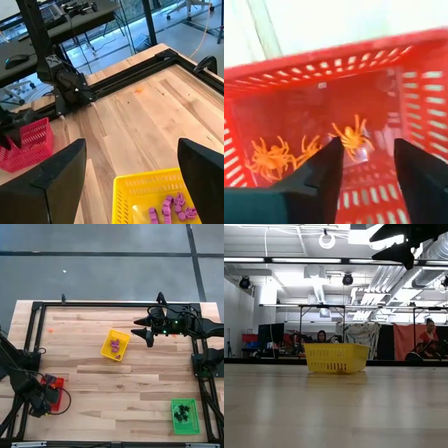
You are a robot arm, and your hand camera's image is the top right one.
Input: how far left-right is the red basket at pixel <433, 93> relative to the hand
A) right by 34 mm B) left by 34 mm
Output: A)
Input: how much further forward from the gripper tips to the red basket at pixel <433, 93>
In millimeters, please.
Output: 11 mm.
